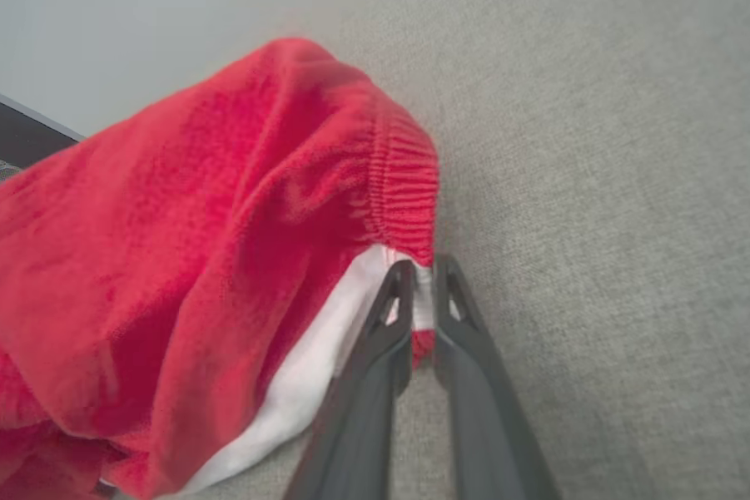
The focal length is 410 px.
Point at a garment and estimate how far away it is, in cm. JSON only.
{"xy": [124, 307], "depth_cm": 10.7}
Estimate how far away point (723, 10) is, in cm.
11.6
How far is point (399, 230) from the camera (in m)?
0.106
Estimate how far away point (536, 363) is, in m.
0.106
